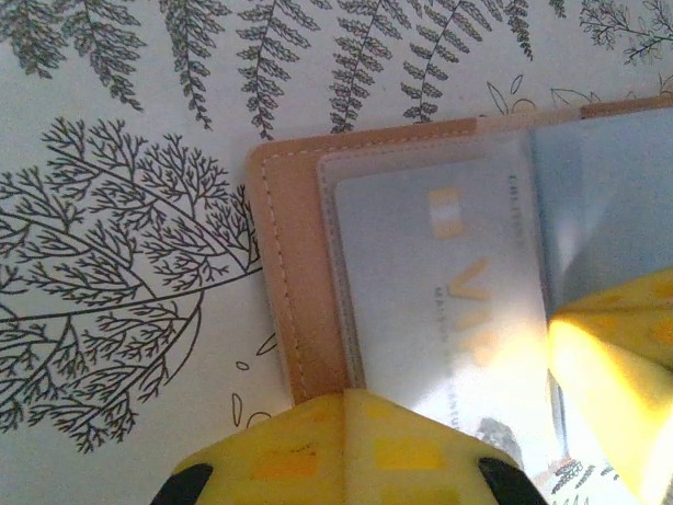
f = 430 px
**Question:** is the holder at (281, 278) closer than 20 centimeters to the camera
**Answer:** Yes

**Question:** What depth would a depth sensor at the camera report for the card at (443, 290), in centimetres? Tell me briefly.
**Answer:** It's about 9.9 centimeters away.

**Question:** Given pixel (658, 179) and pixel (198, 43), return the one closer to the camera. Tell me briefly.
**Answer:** I'd say pixel (198, 43).

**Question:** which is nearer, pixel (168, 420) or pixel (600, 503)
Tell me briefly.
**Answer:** Pixel (168, 420) is closer.

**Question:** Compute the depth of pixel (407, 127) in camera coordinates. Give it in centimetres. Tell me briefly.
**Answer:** Estimated at 10.3 centimeters.

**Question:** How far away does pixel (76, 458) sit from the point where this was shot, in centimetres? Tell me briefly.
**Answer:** Maybe 7.7 centimeters.

